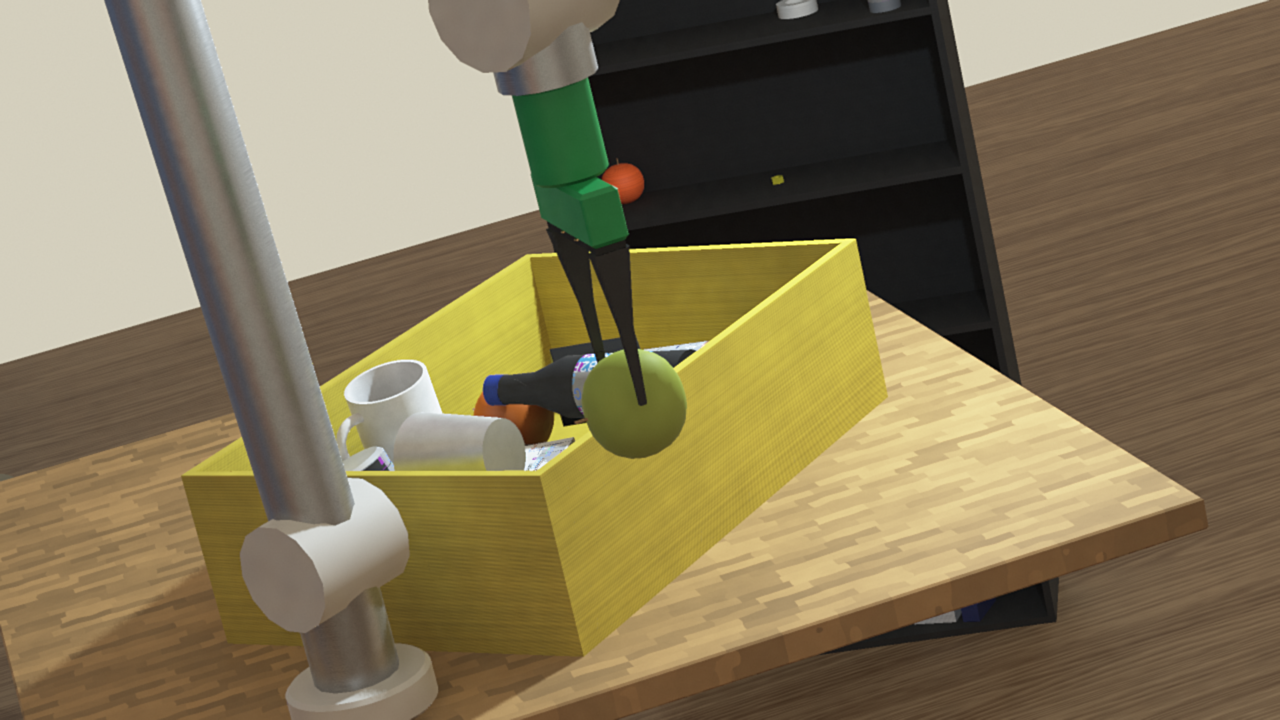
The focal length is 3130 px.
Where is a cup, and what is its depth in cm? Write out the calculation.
Location: (458, 444)
Edges: (395, 441), (523, 441)
Size in pixels = 523 - 395 = 128 px
Real size ≈ 11.5 cm
Distance = focal length × real size / size in pixels = 3130 × 11.5 / 128 = 281.2 cm
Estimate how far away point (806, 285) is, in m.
3.03
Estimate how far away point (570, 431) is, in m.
3.27
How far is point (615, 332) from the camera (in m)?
3.30
